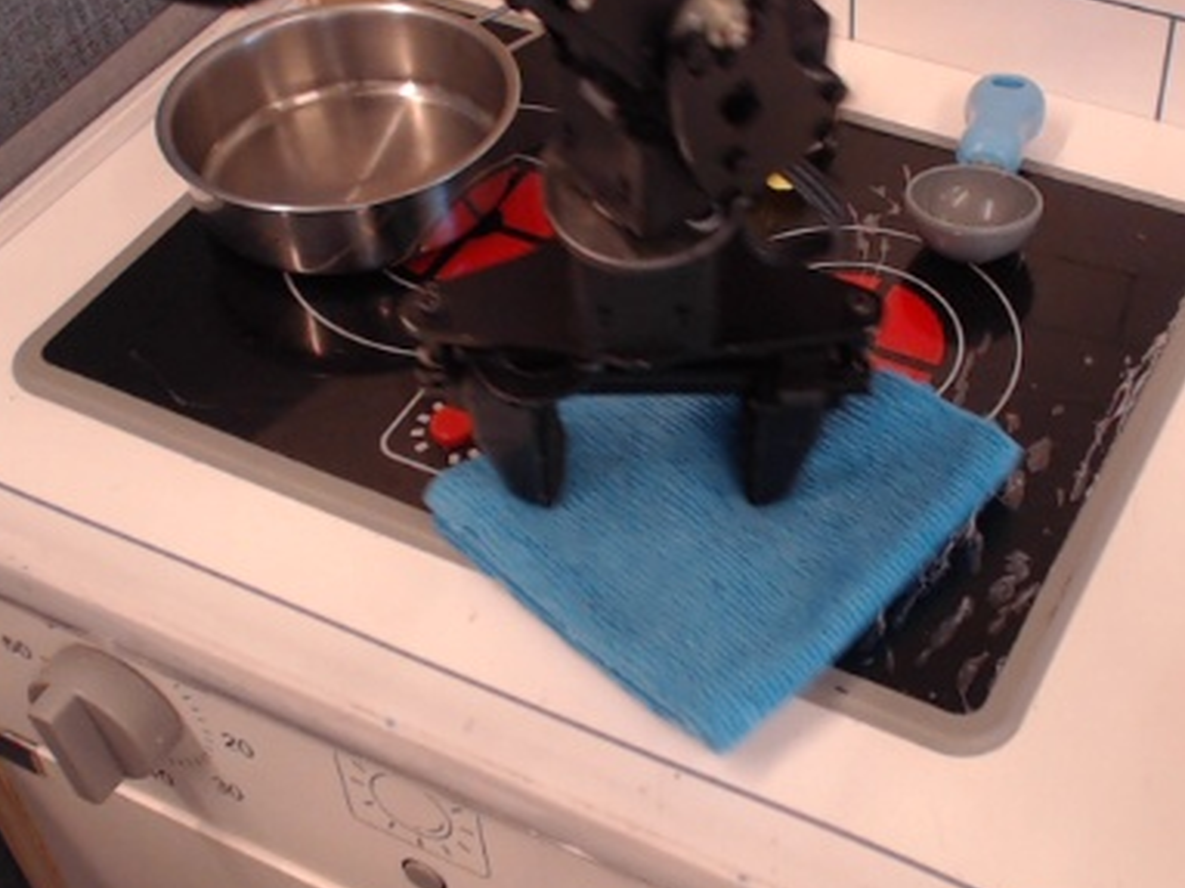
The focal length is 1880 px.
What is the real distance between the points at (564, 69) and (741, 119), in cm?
3.3
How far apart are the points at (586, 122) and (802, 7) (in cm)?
4.5
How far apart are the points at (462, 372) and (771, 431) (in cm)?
7.0
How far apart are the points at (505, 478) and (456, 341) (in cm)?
4.3
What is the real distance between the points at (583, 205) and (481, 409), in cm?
6.9
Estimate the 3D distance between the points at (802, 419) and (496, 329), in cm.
7.1
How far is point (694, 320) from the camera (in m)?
0.389
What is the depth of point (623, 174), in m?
0.344
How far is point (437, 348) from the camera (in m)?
0.410
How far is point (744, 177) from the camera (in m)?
0.346
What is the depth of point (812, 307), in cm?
40.6
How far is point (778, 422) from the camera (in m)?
0.419
